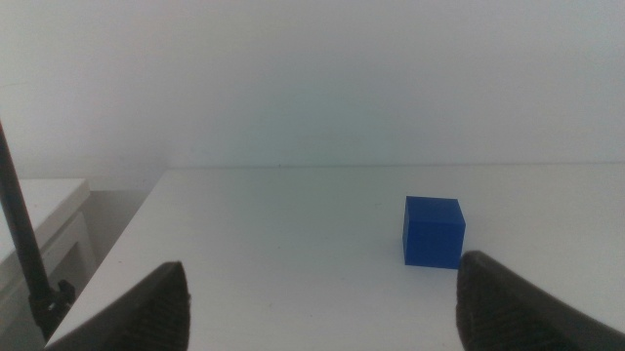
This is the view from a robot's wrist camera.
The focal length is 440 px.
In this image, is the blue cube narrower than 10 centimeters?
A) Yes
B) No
A)
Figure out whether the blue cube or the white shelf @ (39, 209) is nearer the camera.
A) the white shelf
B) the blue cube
B)
